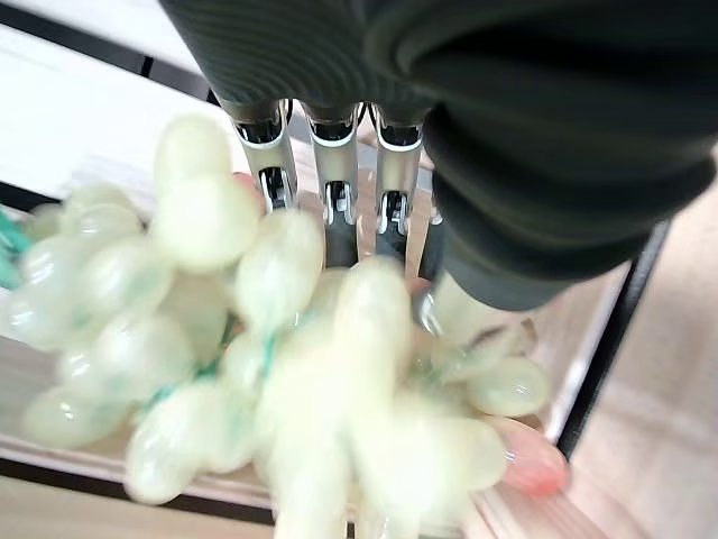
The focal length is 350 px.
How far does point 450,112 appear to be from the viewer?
0.208 ft

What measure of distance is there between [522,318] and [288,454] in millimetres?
89

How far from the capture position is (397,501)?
0.112m

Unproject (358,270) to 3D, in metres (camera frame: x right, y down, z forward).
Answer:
(-0.003, -0.007, 0.114)

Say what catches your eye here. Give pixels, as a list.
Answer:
- green grapes (282,372)

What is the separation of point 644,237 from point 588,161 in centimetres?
3.5

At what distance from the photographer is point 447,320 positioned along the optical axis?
12.4 centimetres

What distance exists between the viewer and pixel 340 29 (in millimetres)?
65

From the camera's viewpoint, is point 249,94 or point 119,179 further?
point 119,179

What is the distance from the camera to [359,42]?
66 mm

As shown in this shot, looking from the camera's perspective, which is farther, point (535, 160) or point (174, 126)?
point (174, 126)

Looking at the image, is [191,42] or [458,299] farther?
[458,299]

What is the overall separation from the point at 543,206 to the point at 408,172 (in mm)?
86

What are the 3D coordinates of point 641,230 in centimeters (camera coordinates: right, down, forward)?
(5.4, -1.2, 7.0)

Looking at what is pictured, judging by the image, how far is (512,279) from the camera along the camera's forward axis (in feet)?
0.285

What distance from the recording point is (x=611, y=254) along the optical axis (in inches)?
3.08

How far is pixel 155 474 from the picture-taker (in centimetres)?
12.8

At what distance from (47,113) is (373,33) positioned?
0.619ft
